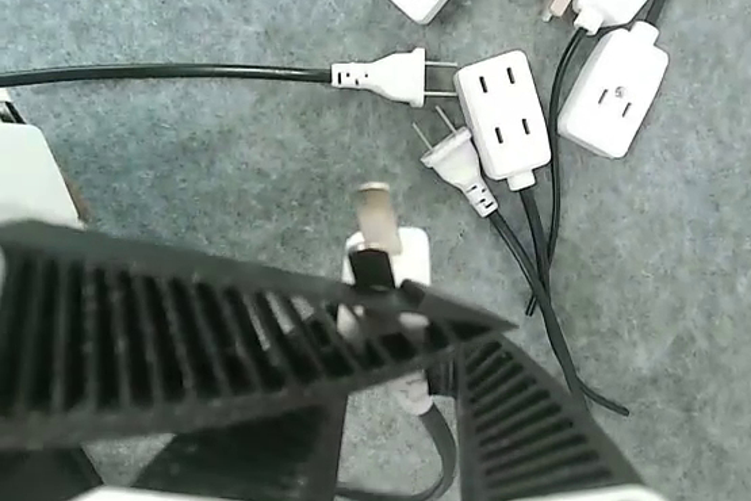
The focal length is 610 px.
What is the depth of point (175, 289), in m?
0.083
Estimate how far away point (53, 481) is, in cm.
26.0
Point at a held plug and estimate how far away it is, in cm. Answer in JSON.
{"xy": [386, 262], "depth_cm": 11.2}
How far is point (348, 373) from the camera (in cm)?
9.6
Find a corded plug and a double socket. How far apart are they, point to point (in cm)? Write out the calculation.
Corded plug: at (383, 76), depth: about 25.3 cm
Double socket: at (506, 114), depth: about 25.7 cm
Gap in the image plane: about 5.4 cm
Depth gap = 25.7 - 25.3 = 0.4 cm
Total distance = sqrt(gap in the image plane^2 + depth gap^2) = sqrt(5.4^2 + 0.4^2) = 5.4 cm
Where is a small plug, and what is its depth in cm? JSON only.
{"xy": [453, 159], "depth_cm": 26.5}
